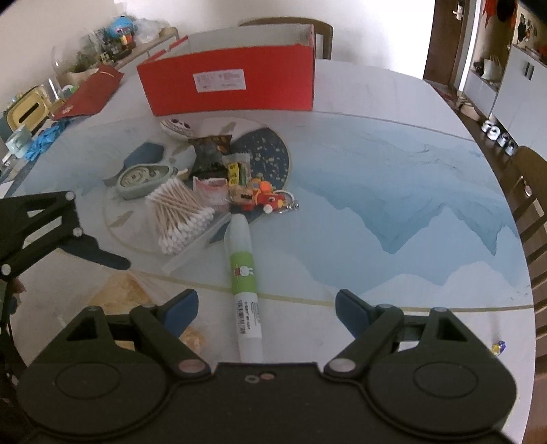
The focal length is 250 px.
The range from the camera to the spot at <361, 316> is 3.9 inches.
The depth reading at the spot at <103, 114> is 18.1 inches.
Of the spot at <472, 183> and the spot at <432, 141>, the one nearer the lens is the spot at <472, 183>.
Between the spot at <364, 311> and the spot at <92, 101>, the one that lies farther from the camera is the spot at <92, 101>.
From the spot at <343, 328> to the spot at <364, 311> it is 3.7 inches.
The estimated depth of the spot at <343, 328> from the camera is 7.0 inches.
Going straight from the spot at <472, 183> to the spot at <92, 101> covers 32.0 inches.
